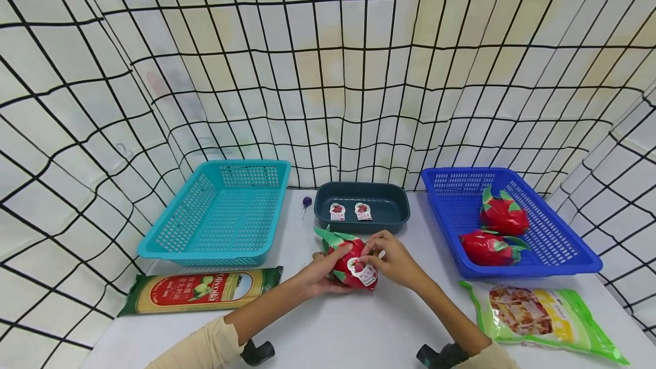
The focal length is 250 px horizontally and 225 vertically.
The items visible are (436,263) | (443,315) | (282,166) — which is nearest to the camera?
(443,315)

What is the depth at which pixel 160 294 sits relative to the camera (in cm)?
48.8

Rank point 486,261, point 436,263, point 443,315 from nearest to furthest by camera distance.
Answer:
point 443,315 → point 486,261 → point 436,263

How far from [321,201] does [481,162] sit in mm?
466

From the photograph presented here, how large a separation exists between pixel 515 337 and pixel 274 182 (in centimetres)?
67.2

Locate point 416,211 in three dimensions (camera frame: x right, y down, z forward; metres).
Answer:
(0.219, 0.085, 0.711)

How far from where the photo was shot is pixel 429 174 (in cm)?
68.5

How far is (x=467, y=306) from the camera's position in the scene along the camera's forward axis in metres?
0.507

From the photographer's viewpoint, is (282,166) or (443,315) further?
(282,166)

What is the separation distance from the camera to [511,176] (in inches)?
27.13

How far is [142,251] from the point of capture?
0.480 m

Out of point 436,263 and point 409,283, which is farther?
point 436,263

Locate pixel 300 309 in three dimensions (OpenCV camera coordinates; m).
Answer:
(-0.076, 0.273, 0.491)

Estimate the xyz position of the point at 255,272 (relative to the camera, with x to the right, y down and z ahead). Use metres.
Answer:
(-0.181, 0.212, 0.537)

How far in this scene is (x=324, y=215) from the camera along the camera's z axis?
0.670 meters

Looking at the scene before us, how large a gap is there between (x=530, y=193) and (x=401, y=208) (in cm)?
31.9

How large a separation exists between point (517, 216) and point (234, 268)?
65.4cm

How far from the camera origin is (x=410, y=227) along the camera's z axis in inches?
26.06

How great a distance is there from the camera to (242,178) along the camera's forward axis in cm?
75.5

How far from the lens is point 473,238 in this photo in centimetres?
51.8

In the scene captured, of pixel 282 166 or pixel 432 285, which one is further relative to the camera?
pixel 282 166

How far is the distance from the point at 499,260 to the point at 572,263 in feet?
0.485

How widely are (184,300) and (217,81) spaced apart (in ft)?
1.683
